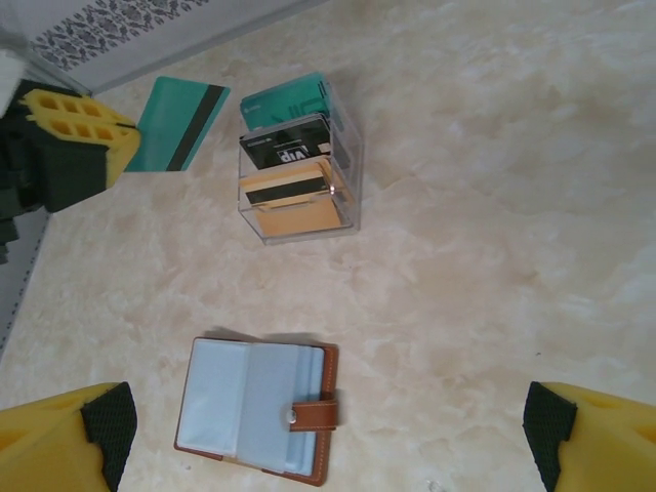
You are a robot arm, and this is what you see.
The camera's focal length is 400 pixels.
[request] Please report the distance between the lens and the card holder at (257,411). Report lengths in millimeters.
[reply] Approx. 334 mm.
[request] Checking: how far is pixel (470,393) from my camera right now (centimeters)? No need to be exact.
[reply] Approx. 27 cm.
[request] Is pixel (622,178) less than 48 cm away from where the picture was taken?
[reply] Yes.
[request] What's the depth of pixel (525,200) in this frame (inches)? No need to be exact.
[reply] Approx. 12 in.
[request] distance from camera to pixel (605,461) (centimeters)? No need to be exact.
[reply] Approx. 7 cm.
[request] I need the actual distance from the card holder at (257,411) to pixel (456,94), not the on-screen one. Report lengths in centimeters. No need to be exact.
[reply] Approx. 32 cm.
